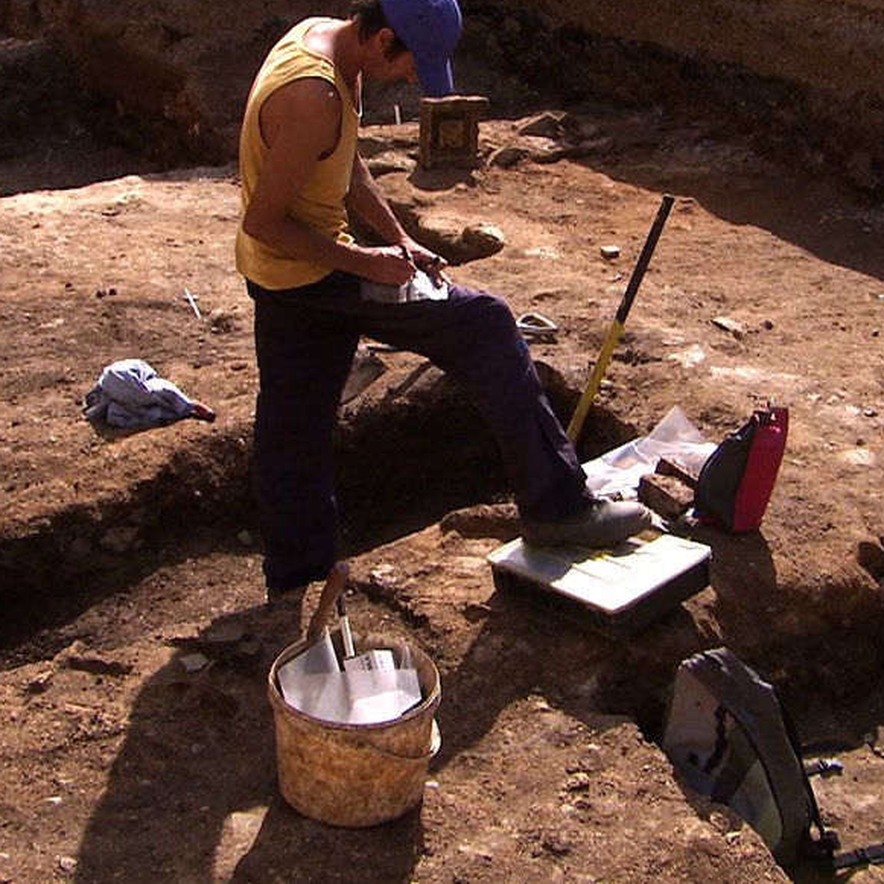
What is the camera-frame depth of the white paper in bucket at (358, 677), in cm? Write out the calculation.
Opposite edges: (277, 671), (422, 697)
True span across the view ≈ 32.2 cm
Span in the image = √((422 − 277)² + (697 − 671)²) = 147 px
Focal length ≈ 1500 px
Distance from the camera = focal length × true span ÷ span in the image = 1500 × 32.2 ÷ 147 = 328.6 cm
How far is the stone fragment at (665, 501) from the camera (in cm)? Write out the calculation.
Opposite edges: (641, 479), (689, 511)
True span across the view ≈ 16.9 cm
Span in the image = √((689 − 641)² + (511 − 479)²) = 58 px
Distance from the camera = focal length × true span ÷ span in the image = 1500 × 16.9 ÷ 58 = 437.1 cm
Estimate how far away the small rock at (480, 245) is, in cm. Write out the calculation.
Opposite edges: (455, 243), (507, 243)
True span across the view ≈ 23.0 cm
Span in the image = 507 − 455 = 52 px
Distance from the camera = focal length × true span ÷ span in the image = 1500 × 23.0 ÷ 52 = 663.5 cm
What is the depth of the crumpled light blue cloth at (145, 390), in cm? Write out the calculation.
Opposite edges: (85, 419), (192, 397)
True span across the view ≈ 36.4 cm
Span in the image = √((192 − 85)² + (419 − 397)²) = 109 px
Distance from the camera = focal length × true span ÷ span in the image = 1500 × 36.4 ÷ 109 = 500.9 cm
